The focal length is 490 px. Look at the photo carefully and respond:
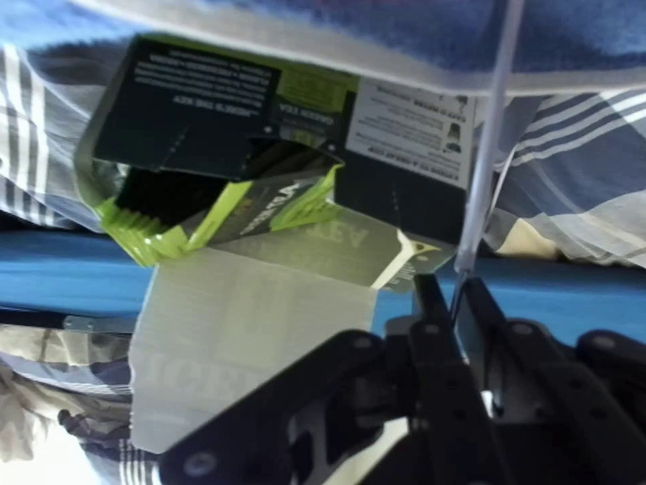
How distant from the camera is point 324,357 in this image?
11.4 centimetres

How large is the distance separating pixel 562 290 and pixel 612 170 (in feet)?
0.64

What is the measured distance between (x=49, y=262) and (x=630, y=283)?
527 mm

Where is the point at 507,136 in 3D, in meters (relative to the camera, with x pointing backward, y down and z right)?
(-0.269, -0.059, 0.103)

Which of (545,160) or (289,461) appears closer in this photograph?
(289,461)

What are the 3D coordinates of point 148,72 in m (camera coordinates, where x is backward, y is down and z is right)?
(-0.172, -0.057, -0.058)

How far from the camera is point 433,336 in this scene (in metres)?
0.12

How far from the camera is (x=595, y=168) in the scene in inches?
11.61

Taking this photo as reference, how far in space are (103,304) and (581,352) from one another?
499 mm

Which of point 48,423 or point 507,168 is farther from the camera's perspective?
point 48,423

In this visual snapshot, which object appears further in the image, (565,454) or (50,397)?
(50,397)

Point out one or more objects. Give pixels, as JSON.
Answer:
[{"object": "green tea box", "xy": [305, 250]}, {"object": "towel", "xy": [433, 34]}]

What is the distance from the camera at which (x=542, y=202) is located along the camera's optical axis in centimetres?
34.5

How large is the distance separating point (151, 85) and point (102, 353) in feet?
1.76

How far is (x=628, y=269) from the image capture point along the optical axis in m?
0.47

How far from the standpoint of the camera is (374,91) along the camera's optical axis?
0.597ft

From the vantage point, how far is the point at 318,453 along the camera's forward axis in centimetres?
10.4

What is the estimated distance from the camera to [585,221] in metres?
0.37
